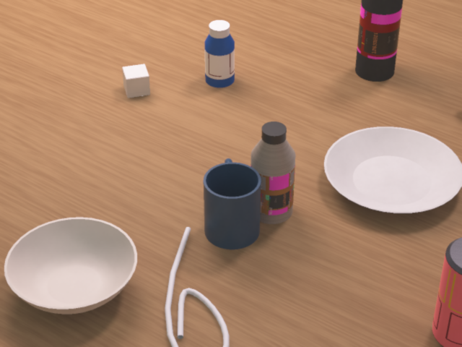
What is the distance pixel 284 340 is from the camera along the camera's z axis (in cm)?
112.0

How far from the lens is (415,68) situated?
155.3 centimetres

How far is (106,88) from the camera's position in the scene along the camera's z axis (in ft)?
4.95

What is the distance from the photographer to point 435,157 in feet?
4.44

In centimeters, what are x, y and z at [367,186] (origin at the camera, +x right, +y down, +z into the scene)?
(18.0, 1.8, 132.2)

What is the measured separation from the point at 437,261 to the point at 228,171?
277 millimetres

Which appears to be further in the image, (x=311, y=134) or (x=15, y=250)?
(x=311, y=134)

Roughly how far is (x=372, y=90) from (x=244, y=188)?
34.7 centimetres

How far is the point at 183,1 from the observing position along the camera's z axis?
1.72m

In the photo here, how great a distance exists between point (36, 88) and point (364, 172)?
514 millimetres

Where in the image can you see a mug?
(232,212)

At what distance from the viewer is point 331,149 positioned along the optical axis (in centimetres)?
135.2

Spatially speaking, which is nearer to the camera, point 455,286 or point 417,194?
point 455,286

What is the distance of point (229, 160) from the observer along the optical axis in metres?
1.25

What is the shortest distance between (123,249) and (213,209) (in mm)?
117

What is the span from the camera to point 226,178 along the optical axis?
124.9 cm

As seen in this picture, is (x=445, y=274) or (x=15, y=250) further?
(x=15, y=250)

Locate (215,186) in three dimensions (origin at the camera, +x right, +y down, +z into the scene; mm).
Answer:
(-19, 17, 1248)
